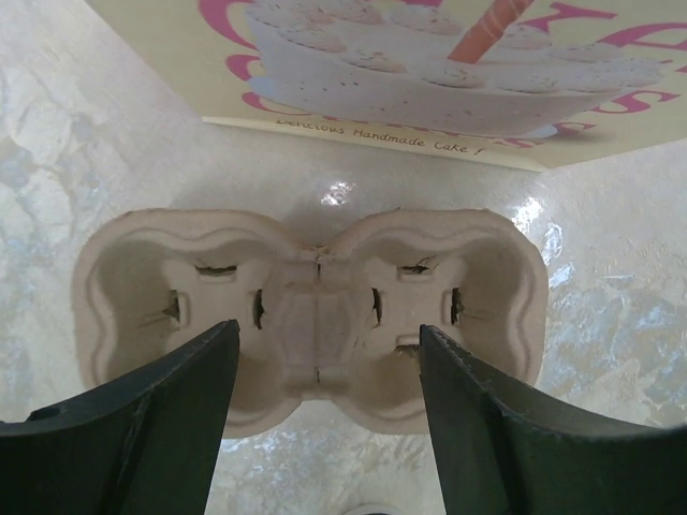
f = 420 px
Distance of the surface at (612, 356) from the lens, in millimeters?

About 278 millimeters.

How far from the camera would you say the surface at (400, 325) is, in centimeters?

About 23.4 centimeters.

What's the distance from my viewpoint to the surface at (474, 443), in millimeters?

About 82 millimeters.

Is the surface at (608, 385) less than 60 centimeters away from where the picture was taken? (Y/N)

Y.

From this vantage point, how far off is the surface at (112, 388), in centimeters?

About 8.5 centimeters.

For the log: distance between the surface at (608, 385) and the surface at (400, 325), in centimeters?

About 16.1 centimeters.

